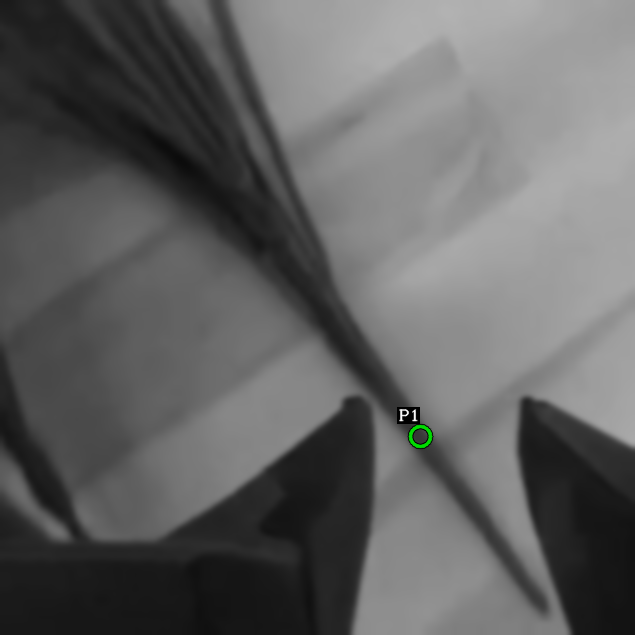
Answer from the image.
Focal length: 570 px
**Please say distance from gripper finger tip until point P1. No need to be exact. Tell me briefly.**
About 50 mm from point P1.

